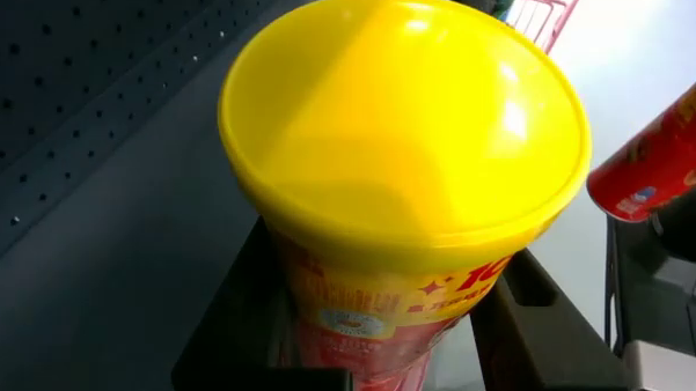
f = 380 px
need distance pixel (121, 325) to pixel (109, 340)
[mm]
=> 11 mm
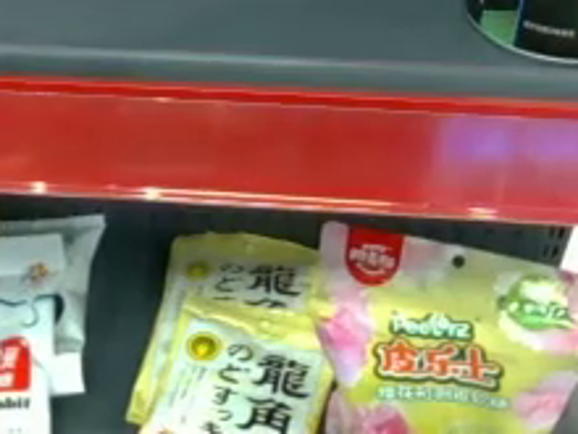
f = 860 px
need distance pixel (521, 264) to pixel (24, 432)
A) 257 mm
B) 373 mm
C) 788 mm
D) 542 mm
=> B) 373 mm
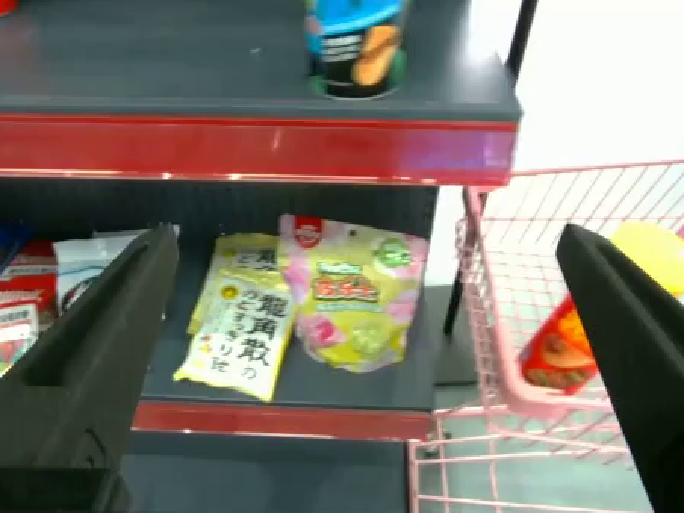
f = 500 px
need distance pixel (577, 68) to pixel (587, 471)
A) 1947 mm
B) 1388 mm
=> A) 1947 mm
